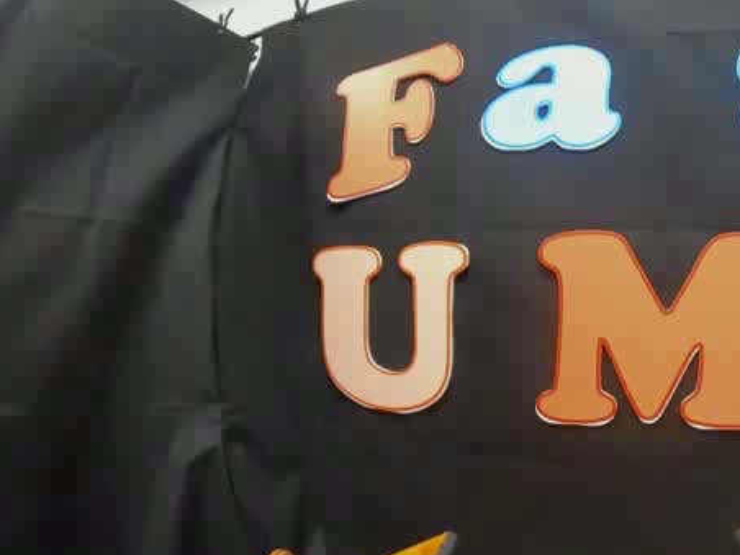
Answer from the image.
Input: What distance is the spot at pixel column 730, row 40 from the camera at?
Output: About 0.632 m.
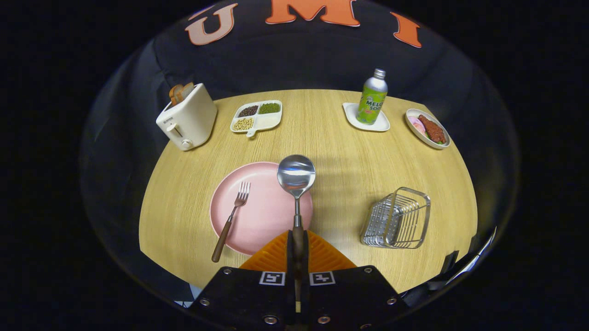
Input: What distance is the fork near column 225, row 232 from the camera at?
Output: About 0.231 m.
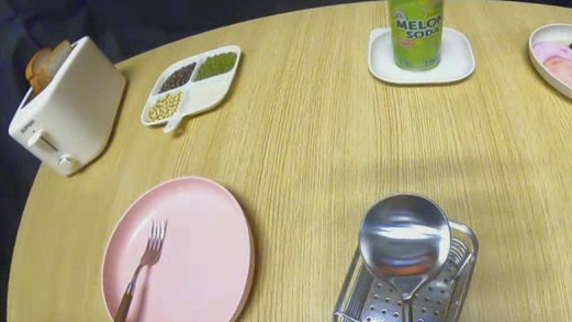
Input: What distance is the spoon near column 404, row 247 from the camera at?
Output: About 0.148 m.
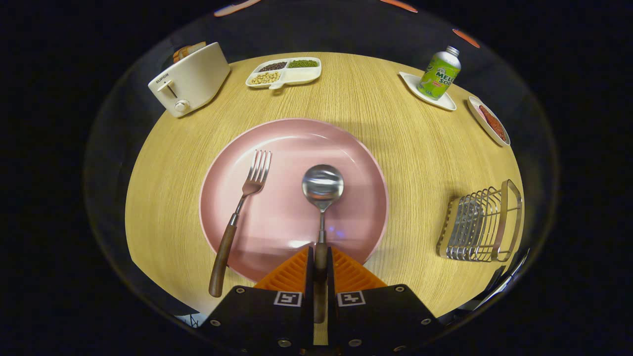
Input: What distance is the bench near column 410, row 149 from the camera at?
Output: About 0.207 m.
